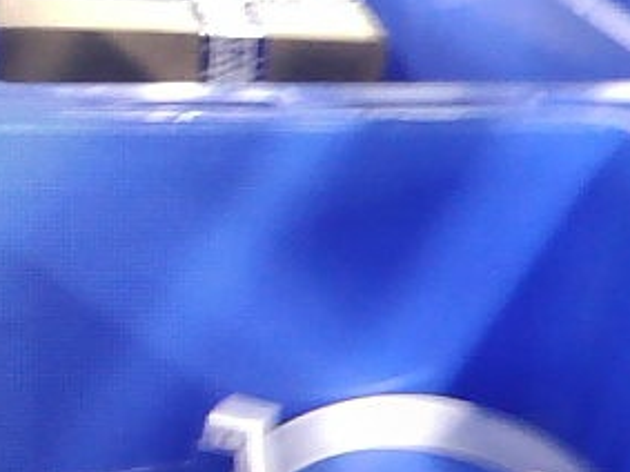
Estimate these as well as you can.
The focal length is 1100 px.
Range to pixel x=156, y=326?
Options: 428 millimeters | 233 millimeters
428 millimeters
Hey, which is nearer the camera, pixel x=535, y=397 or pixel x=161, y=179?
Options: pixel x=535, y=397 | pixel x=161, y=179
pixel x=161, y=179
I want to know how far pixel x=18, y=27 is from the camera.
Options: 683 millimeters | 996 millimeters
683 millimeters
